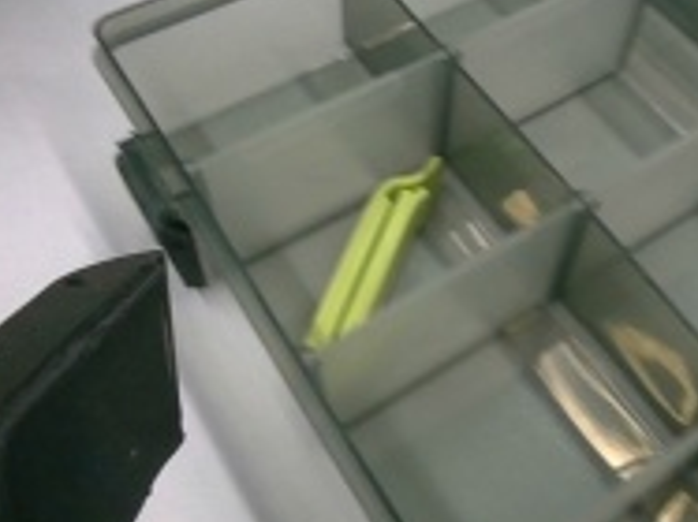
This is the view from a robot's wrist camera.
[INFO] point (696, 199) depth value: 8 in.
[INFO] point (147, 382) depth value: 4 in.
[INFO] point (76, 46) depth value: 10 in.
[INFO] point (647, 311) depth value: 6 in.
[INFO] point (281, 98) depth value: 9 in.
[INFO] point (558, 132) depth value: 9 in.
